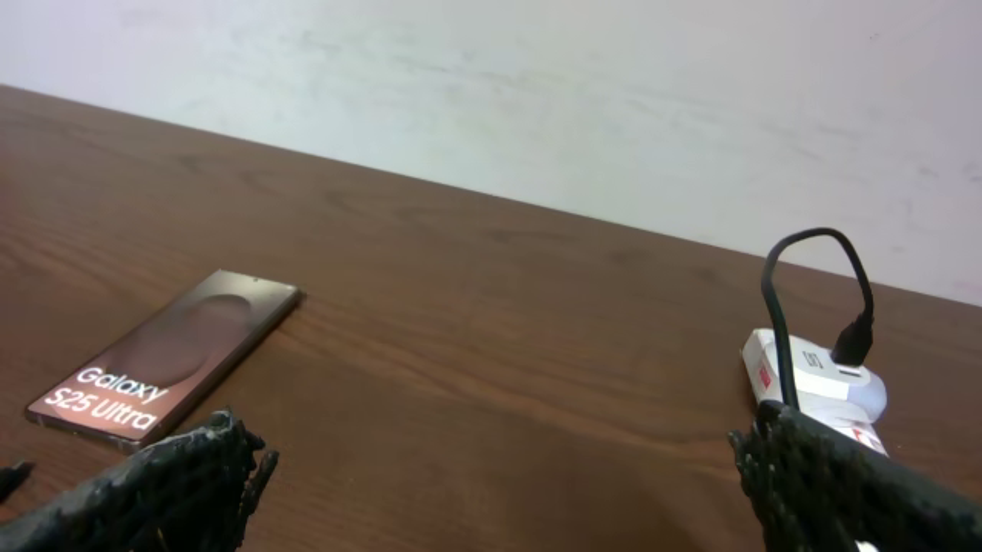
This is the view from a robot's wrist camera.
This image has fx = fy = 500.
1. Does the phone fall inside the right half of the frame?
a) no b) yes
a)
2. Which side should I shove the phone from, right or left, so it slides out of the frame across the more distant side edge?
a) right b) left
b)
